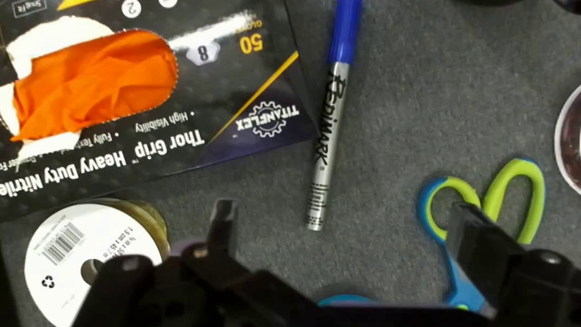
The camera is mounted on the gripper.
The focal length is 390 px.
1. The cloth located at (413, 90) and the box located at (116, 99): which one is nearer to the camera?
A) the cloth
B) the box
B) the box
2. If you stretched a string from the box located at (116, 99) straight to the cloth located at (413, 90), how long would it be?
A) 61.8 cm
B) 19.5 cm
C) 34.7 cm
B) 19.5 cm
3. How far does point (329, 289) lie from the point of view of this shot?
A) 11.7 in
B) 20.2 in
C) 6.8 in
A) 11.7 in
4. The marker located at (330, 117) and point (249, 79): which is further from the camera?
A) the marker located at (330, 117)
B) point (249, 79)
A) the marker located at (330, 117)
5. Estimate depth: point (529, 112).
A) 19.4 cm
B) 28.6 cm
B) 28.6 cm
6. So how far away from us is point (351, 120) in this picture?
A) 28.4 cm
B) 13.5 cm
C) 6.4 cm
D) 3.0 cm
A) 28.4 cm
